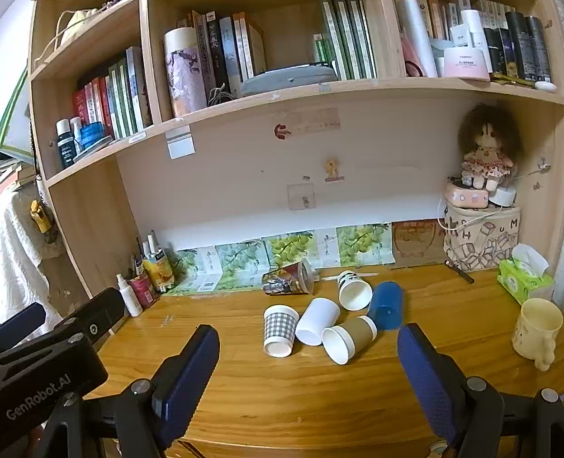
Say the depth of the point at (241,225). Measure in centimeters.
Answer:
79.1
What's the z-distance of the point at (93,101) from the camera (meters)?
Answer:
0.545
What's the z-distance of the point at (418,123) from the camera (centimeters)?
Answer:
61.5
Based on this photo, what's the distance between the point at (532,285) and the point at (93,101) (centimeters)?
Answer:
110.2
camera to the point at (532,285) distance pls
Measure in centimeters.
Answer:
39.2
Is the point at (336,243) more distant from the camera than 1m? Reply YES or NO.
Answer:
NO
